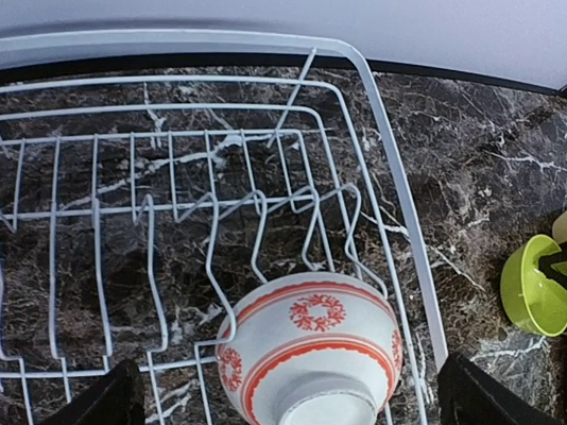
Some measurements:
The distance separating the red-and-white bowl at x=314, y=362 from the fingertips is 7.1 cm.
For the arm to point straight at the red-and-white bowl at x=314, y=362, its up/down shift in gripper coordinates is 5.1 cm down.
